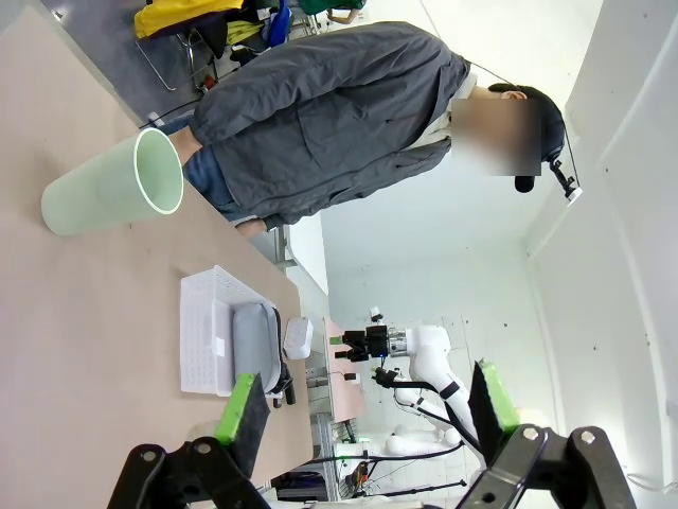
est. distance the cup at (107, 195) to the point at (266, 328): 1.7 ft
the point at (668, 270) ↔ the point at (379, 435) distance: 8.7 ft
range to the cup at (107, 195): 1.0 ft
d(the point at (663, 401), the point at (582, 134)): 6.5 ft
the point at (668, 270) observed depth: 5.3 ft
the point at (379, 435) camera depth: 10.6 ft
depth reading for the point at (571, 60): 7.1 ft
